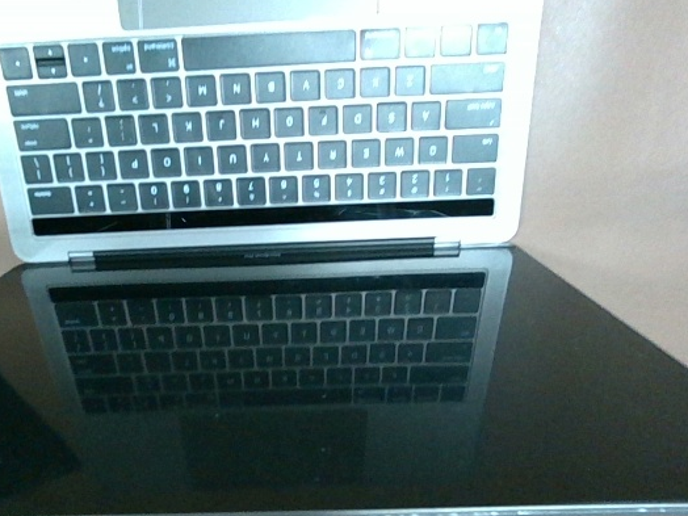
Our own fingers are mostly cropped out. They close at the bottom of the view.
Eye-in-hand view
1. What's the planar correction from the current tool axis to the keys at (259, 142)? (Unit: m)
Go 0.001 metres to the right and 0.142 metres up.
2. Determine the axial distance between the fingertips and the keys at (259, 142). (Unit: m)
Close to 0.134 metres.
